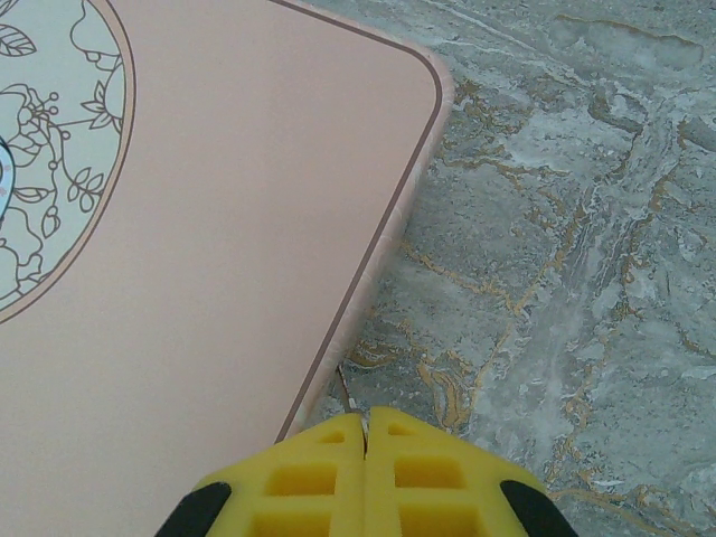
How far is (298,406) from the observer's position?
0.107 meters

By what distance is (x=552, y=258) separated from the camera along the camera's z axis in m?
0.186

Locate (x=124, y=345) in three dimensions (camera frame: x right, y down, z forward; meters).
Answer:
(-0.061, 0.020, 0.113)

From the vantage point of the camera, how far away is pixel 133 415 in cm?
11.0

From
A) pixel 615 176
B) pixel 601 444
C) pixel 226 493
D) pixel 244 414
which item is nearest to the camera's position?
pixel 226 493

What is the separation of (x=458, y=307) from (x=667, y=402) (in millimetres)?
90

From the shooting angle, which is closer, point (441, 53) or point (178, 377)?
point (178, 377)

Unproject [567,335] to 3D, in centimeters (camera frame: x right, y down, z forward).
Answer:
(8.6, 2.7, 17.9)

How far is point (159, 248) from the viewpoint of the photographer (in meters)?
0.115

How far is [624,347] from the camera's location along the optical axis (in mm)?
177

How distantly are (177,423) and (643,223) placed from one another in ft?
0.639

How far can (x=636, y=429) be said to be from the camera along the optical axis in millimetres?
171

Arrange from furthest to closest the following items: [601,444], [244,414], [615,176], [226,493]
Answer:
[615,176] → [601,444] → [244,414] → [226,493]

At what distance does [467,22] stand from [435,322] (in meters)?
0.146

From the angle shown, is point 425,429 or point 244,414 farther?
point 244,414

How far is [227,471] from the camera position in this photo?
0.223ft

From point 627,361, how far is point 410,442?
5.59 inches

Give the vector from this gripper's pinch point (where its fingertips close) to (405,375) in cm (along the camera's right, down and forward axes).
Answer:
(1.8, 0.8, 8.6)

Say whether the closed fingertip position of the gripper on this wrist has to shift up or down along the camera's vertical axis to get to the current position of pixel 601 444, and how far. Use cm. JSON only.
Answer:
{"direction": "down", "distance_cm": 3.4}

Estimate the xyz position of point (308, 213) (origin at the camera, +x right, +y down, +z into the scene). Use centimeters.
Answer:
(-1.3, -1.4, 11.3)

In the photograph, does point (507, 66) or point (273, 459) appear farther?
point (507, 66)

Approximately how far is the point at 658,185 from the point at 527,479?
17.8 centimetres

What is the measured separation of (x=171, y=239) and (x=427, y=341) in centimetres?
10.9

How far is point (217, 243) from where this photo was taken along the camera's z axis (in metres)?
0.114

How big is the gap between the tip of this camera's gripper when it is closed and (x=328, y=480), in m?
0.023

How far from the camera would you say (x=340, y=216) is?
11.3cm

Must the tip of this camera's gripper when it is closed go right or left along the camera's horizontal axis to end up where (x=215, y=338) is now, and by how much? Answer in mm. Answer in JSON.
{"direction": "left", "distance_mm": 38}
